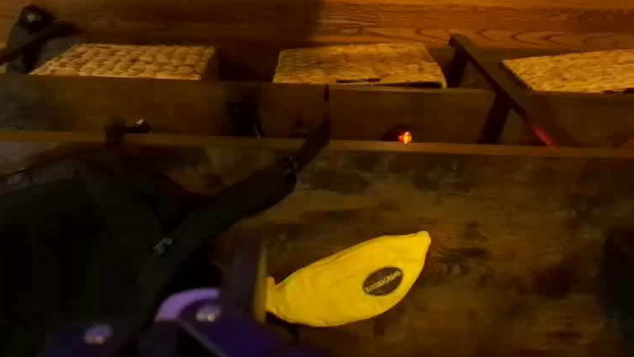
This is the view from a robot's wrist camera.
Locate the black bag with one point.
column 29, row 263

Point to a yellow toy.
column 332, row 292

Order the spot at column 73, row 244 and the spot at column 617, row 324 by distance to the camera: which is closest?
The spot at column 617, row 324.

Is the worktop near column 518, row 209 or is the spot at column 575, row 104 the farther one from the camera?
The spot at column 575, row 104.

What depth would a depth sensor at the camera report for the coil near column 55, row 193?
No coil in this image.

